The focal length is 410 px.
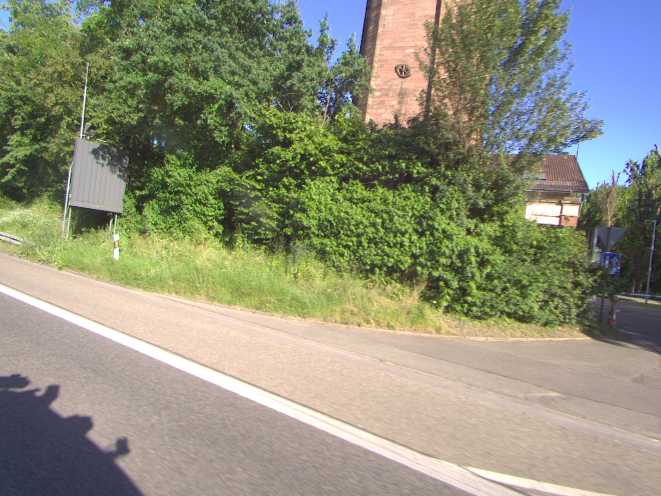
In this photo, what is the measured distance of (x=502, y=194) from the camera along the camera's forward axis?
946 cm

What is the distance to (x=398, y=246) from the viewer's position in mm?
10176

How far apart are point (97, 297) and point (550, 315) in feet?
35.1

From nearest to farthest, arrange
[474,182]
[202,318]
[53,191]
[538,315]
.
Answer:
[202,318] < [538,315] < [474,182] < [53,191]

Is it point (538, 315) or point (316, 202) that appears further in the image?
point (316, 202)

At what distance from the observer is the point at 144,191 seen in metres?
18.5

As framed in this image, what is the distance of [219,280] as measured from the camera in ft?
34.5

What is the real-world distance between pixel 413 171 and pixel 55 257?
487 inches

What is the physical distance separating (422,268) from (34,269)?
1179cm

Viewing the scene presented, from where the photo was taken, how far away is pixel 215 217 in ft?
53.1

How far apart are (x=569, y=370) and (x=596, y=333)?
409 cm

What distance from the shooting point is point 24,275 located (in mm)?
11456

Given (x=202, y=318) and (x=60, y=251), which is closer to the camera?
(x=202, y=318)

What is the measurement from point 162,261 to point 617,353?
43.0 feet

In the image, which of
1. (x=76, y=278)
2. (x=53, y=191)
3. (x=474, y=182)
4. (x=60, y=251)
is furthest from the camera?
(x=53, y=191)

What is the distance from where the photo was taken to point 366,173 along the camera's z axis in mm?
11582

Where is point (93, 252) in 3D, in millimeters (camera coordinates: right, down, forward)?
(-8055, 152, 14261)

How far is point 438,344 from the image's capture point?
810cm

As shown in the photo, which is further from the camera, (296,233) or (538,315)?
(296,233)

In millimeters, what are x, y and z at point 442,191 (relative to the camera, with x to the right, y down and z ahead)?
(2789, -1340, 10075)

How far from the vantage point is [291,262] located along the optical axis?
11235 mm

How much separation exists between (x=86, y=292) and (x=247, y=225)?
683 centimetres

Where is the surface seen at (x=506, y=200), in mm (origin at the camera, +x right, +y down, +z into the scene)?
(4135, -1069, 9403)
